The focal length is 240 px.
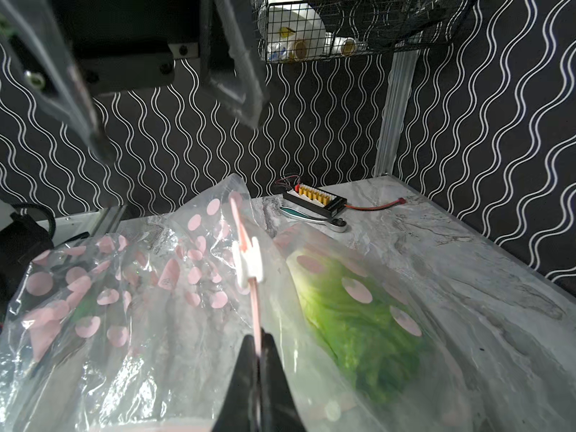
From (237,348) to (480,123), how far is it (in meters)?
0.561

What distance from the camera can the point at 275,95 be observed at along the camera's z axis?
1.860 ft

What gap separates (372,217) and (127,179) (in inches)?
22.87

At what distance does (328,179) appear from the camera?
0.730 m

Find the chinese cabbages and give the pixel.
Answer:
[355,318]

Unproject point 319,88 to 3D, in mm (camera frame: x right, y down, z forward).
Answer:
(72, -288, 591)

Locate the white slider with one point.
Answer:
(248, 262)

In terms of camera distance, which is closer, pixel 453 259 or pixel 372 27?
pixel 453 259

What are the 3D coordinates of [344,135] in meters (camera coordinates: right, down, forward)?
(0.148, -0.205, 0.674)

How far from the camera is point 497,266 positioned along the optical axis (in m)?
0.432

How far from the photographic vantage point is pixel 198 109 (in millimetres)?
529

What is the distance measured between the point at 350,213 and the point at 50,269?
52.9 centimetres

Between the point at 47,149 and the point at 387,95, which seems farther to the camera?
the point at 387,95

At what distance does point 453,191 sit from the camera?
1.865 ft

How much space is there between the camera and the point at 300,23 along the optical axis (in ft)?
1.230

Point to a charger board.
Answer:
(313, 197)

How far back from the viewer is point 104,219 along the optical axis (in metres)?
0.543

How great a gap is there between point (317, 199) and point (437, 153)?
0.286 metres

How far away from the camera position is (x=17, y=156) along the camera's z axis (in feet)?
1.507

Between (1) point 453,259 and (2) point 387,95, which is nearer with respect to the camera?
(1) point 453,259
